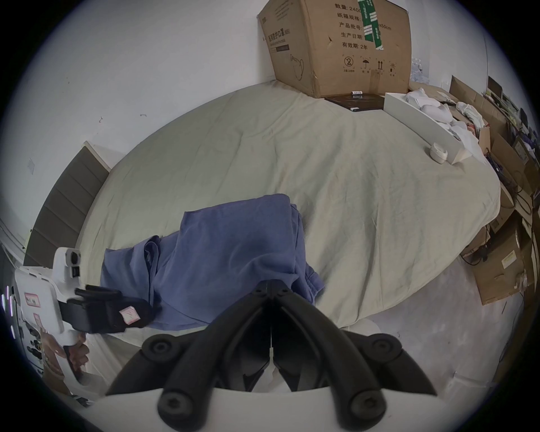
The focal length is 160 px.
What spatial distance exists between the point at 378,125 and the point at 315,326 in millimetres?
446

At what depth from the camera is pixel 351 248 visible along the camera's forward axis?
0.568 feet

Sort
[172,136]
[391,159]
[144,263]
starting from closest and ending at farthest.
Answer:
[144,263] → [391,159] → [172,136]

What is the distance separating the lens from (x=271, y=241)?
155mm

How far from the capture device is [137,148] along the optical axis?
756 millimetres

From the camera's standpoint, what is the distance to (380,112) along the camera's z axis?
334mm

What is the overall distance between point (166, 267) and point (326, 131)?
40.1 cm

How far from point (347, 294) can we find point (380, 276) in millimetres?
44

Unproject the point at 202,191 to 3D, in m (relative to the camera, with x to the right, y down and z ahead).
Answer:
(-0.131, -0.048, 0.291)

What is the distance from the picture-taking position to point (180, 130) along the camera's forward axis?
0.583 metres

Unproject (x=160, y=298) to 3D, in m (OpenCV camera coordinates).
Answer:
(-0.162, 0.121, 0.178)

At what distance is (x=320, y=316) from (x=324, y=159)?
0.854ft

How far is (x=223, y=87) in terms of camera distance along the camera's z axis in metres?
0.772

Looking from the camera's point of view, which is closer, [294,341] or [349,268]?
[294,341]

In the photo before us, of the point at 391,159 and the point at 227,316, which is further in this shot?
the point at 391,159

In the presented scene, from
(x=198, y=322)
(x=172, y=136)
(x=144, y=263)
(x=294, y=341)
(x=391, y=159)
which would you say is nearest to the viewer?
(x=294, y=341)

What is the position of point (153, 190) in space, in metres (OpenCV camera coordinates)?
(-0.316, -0.070, 0.355)

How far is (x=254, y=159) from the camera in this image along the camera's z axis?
0.997 feet

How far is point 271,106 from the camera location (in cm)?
46.4

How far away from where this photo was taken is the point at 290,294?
3.27 inches

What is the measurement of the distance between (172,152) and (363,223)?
575 mm

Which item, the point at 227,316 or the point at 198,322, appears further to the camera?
the point at 198,322

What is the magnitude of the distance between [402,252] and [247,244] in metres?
0.190
